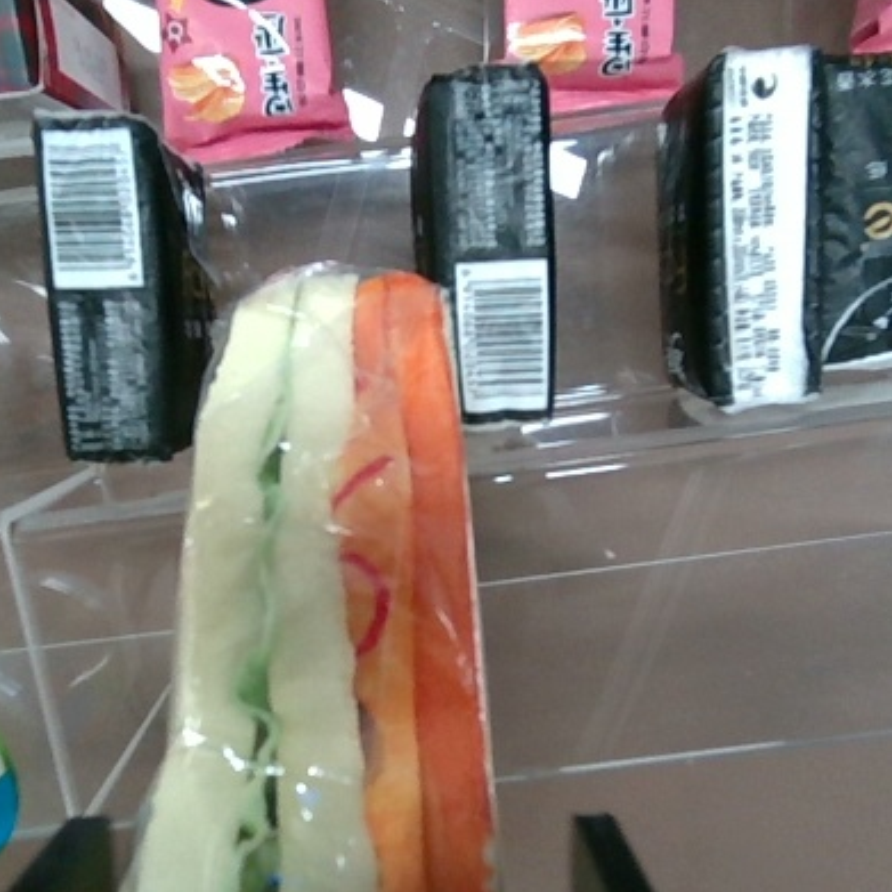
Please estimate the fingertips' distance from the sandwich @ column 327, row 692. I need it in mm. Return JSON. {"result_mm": 39}
